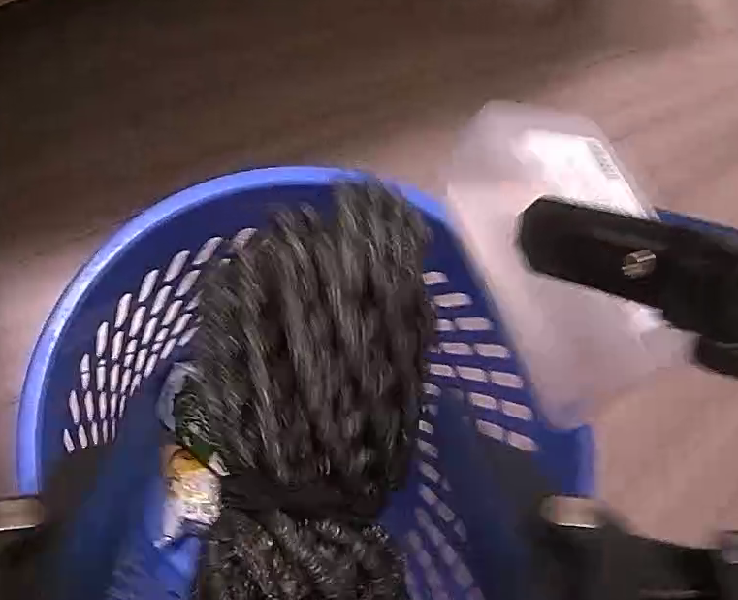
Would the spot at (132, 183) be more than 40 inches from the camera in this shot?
No

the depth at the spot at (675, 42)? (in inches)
35.6 inches

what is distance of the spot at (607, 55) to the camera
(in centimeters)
80.4 centimeters

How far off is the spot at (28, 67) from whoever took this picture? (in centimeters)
50.7 centimeters

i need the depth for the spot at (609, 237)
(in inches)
4.7 inches

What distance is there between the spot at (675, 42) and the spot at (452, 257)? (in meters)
0.909 meters

